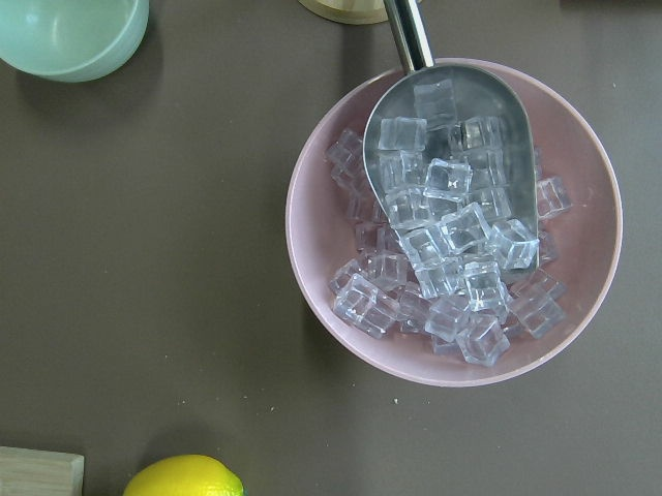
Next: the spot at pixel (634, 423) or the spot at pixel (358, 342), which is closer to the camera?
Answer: The spot at pixel (358, 342).
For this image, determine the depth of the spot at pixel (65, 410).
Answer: 39.9 cm.
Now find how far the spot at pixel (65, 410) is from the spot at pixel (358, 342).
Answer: 27.0 cm.
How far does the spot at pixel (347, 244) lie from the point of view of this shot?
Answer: 37.3 cm.
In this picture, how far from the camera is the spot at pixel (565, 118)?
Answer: 29.4 cm.
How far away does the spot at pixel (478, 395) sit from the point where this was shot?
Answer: 37.4 cm.
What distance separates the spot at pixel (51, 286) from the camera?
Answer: 41.0 cm.
